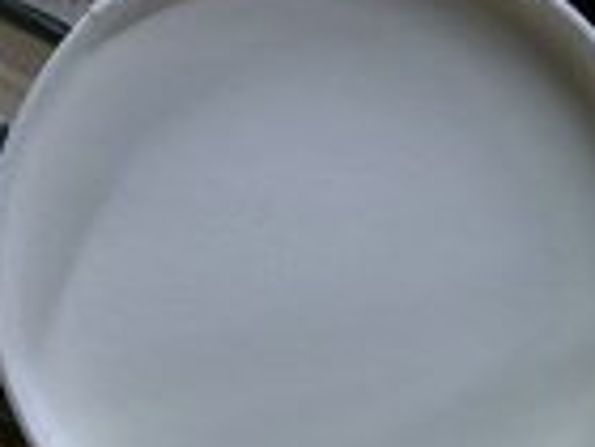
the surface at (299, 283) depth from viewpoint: 0.09 m
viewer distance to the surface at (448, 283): 0.09 m
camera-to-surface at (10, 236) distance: 0.08 m
